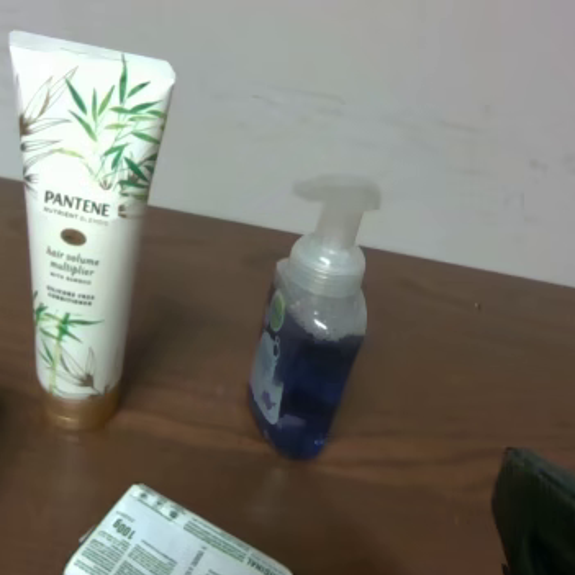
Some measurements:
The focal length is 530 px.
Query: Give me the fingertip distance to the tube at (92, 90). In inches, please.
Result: The tube at (92, 90) is 7.9 in away.
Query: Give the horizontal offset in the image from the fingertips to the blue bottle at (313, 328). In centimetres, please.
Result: 4.3 cm to the right to line up with the blue bottle at (313, 328).
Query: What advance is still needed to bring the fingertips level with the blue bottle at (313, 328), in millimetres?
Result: 179 mm from the fingertips.
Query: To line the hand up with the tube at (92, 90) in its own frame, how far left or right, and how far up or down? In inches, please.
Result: The in-plane displacement from the gripper axis to the tube at (92, 90) amounts to 2.5 in to the left and 2.2 in up.
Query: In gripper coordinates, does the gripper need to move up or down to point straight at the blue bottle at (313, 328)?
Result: To aim directly at the blue bottle at (313, 328), the end effector must shift, in its own frame, down.
